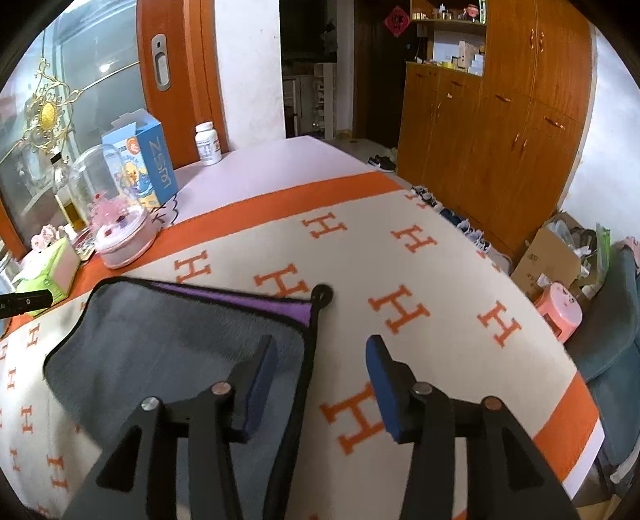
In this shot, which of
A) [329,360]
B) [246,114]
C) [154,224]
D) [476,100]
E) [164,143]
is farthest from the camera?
[476,100]

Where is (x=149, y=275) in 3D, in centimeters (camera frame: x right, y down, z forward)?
(-21.7, 1.6, 26.2)

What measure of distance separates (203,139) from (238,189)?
0.662 ft

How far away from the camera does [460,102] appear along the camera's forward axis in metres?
1.221

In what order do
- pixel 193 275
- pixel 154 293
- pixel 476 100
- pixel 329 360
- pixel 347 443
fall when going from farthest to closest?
pixel 476 100
pixel 193 275
pixel 154 293
pixel 329 360
pixel 347 443

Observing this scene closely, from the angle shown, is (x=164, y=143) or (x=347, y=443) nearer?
(x=347, y=443)

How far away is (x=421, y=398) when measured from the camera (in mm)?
67

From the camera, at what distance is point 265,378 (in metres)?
0.089

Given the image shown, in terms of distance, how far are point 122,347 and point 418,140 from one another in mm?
2100

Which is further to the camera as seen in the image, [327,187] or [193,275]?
[327,187]

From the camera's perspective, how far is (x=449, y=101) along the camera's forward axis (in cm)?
129.8

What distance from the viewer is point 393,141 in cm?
250.9

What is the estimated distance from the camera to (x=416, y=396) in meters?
0.068

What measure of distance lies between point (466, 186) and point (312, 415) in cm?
178.1

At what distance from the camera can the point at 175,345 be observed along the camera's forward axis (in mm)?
188

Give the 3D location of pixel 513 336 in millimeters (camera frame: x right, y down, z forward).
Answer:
(205, 77, 192)

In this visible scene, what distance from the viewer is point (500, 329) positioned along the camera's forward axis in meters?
0.200

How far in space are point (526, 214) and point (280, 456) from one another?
1.669 metres

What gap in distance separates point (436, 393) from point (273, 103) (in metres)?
0.696

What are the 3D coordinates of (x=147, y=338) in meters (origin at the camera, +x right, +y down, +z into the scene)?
(-0.169, 0.074, 0.190)

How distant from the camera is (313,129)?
9.493 feet

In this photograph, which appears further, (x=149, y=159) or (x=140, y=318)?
(x=149, y=159)

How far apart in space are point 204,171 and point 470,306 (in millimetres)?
558
